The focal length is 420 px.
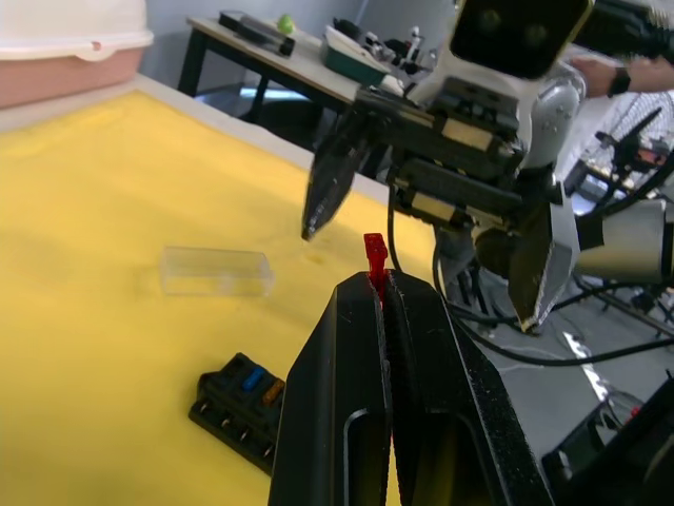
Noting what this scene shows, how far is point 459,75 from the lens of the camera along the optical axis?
0.554 feet

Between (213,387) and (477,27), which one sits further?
(213,387)

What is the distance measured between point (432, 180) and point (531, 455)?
0.133m

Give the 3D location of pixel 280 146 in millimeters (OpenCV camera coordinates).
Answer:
(-90, -166, 677)

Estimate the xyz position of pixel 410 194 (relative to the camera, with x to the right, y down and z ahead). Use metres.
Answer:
(0.033, -0.024, 0.183)

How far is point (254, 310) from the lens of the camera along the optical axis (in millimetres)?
347

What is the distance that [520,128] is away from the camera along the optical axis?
0.161 meters

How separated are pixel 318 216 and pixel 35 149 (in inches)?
15.44

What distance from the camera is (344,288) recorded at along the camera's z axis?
0.080 meters

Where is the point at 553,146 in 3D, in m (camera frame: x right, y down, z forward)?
(0.140, -0.065, 0.261)

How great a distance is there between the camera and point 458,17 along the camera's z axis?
15.2 centimetres

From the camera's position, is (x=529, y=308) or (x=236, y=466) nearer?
(x=529, y=308)

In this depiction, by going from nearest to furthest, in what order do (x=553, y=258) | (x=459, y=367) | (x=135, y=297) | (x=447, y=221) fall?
1. (x=459, y=367)
2. (x=553, y=258)
3. (x=447, y=221)
4. (x=135, y=297)

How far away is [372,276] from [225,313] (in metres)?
0.264

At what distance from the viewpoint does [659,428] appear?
46.4 cm

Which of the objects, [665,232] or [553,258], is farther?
[665,232]

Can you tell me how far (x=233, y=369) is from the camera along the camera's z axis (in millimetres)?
257

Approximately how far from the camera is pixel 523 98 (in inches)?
6.41

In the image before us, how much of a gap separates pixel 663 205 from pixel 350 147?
29.6cm

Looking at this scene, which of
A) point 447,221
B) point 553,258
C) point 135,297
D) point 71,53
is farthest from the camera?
point 71,53

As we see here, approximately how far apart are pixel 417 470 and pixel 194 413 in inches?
8.52

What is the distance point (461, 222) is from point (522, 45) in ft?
0.241

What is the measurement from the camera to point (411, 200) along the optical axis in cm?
18.5
